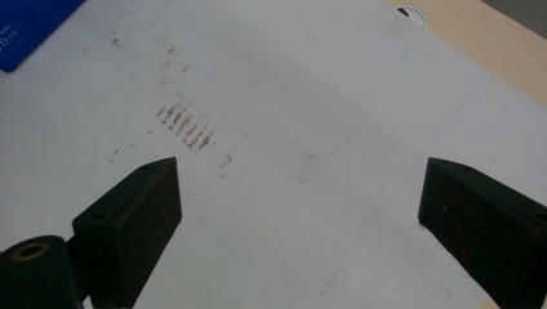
For my depth test, please say which of point (72,215) and point (47,281) is the farther object. Point (72,215).
How far away from the viewer does point (70,76) sit? Approx. 42.9 cm.
Between point (186,125) and point (47,281), what's the distance? Approx. 36.3 cm.
